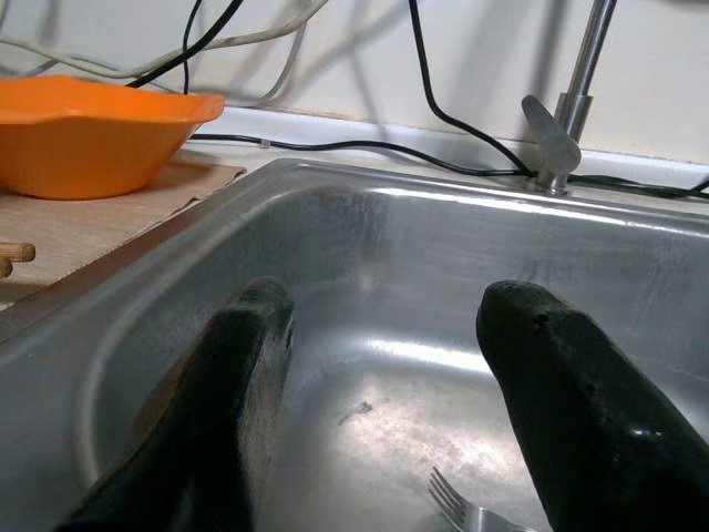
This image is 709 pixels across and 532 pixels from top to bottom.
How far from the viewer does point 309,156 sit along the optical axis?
479 mm

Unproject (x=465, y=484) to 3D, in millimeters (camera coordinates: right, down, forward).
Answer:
(83, 166, 331)

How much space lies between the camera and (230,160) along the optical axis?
1.394 feet

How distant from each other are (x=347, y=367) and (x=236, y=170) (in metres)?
0.211

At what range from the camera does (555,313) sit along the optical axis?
0.078 meters

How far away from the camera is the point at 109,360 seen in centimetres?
15.6

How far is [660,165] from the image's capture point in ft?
1.500

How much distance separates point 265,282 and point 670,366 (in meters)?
0.453

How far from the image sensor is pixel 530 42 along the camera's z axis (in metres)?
0.439

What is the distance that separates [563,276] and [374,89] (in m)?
0.273

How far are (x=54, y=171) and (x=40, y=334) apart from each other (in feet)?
0.481

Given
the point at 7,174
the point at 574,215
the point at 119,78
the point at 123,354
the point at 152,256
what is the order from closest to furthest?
the point at 123,354 → the point at 152,256 → the point at 7,174 → the point at 574,215 → the point at 119,78

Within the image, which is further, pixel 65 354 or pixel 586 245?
pixel 586 245

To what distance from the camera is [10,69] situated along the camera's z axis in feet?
1.711

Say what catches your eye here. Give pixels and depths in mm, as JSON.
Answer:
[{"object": "fork", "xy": [465, 513], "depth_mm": 309}]

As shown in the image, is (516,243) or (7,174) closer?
(7,174)

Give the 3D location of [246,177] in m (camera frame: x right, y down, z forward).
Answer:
(-0.093, -0.072, 0.381)

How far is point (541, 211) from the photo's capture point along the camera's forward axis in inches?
15.63
